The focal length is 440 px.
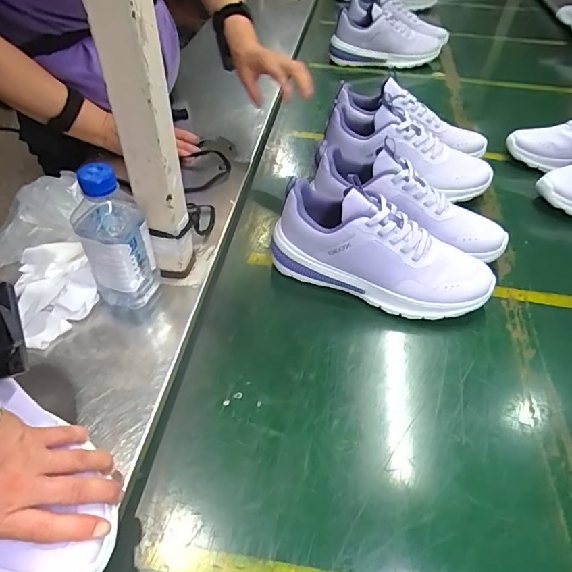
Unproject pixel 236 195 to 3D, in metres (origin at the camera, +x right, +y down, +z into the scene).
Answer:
(-0.075, -0.136, 0.665)

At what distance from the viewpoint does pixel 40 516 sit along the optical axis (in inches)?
11.74

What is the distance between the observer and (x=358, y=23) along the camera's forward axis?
101.3cm

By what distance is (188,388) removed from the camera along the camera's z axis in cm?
46.1

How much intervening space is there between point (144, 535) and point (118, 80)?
37.3 cm

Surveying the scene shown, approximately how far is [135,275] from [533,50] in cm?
127.8

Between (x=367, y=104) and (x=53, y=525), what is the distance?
672mm

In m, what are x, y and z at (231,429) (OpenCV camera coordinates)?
(-0.053, 0.139, 0.436)

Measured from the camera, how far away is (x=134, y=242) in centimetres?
44.3

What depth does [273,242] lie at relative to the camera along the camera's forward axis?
0.561m

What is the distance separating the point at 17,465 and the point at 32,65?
0.548m

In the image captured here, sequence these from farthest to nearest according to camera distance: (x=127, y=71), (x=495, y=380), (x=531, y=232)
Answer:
(x=531, y=232), (x=495, y=380), (x=127, y=71)

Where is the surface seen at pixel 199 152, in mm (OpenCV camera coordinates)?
(-139, -215, 713)

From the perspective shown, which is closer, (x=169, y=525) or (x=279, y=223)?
(x=169, y=525)

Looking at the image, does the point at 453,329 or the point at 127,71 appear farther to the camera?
the point at 453,329

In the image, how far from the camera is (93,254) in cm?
45.1

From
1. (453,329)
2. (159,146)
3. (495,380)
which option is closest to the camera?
(159,146)

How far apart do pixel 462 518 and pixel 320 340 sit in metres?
0.222

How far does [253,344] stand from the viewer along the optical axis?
0.512m

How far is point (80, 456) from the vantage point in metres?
0.335

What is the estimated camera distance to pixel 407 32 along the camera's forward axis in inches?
38.98

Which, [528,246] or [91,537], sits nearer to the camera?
[91,537]

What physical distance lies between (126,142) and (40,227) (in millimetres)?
197
